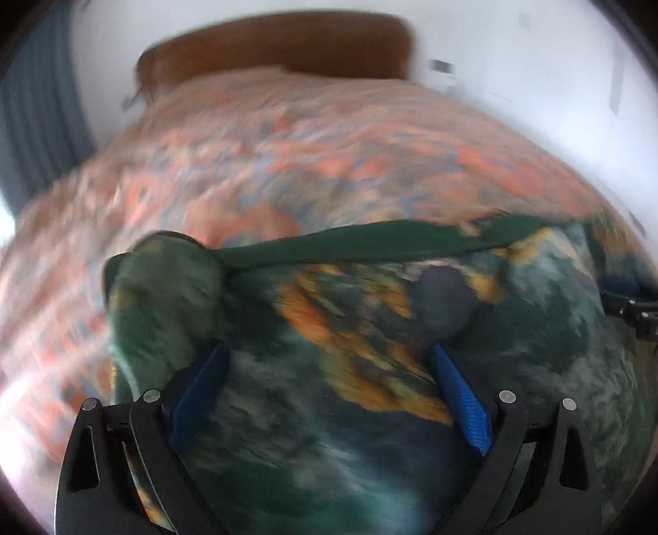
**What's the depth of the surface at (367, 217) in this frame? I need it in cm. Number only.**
24.0

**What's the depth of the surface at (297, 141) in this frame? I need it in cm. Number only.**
39.2

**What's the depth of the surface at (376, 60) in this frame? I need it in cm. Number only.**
121.2

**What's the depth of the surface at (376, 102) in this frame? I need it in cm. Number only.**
73.5

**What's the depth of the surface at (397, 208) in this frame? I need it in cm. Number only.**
24.9

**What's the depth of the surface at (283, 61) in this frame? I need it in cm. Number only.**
113.6

